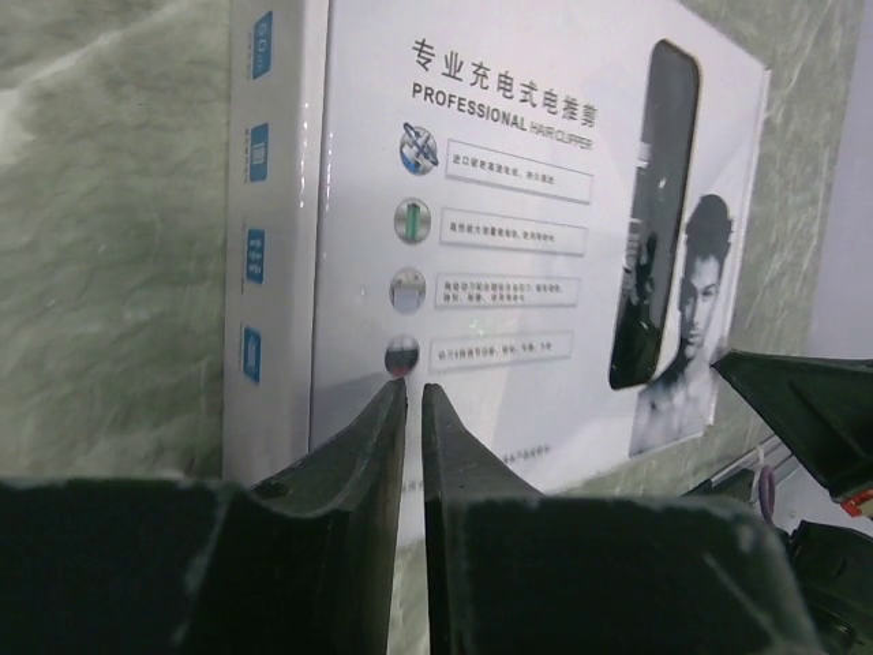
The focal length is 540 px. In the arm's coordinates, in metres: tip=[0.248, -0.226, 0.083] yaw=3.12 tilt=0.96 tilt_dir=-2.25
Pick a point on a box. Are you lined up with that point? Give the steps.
Box: pixel (489, 198)
Going straight down, the gripper lands at: (385, 384)
Error right in the picture ≈ 0.039 m
Error up in the picture ≈ 0.056 m
Picture right, in the arm's axes = (cos(yaw), sin(yaw)) = (cos(3.12), sin(3.12)) = (-1.000, 0.022)
Picture up, in the arm's axes = (-sin(yaw), cos(yaw)) = (-0.022, -1.000)
Move = error right × picture right + error up × picture up = 0.039 × (-1.000, 0.022) + 0.056 × (-0.022, -1.000) = (-0.040, -0.055) m
Target = tip + move = (0.248, -0.226) + (-0.040, -0.055) = (0.208, -0.281) m
Length of the move = √((-0.040)² + (-0.055)²) = 0.068 m
Lined up (within 0.02 m)? 0.068 ≥ 0.02, so no
